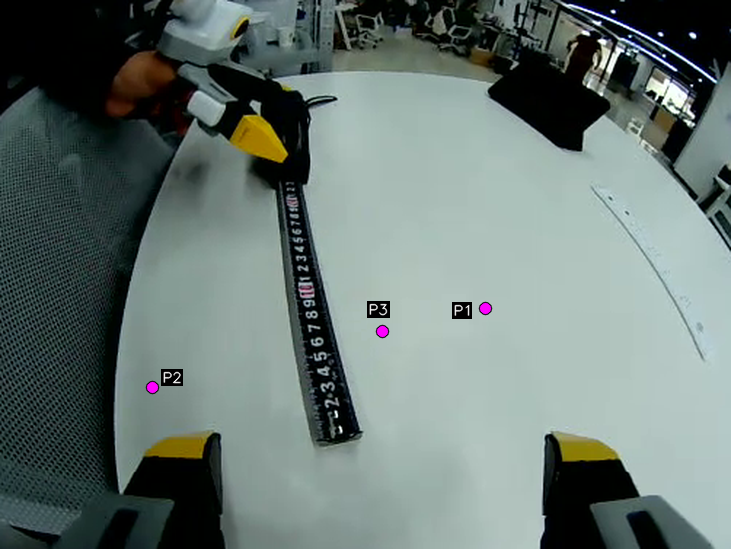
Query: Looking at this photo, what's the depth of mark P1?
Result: 8.7 inches
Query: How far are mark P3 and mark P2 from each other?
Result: 6.6 inches
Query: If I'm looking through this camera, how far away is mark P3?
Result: 8.0 inches
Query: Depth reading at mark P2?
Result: 6.5 inches
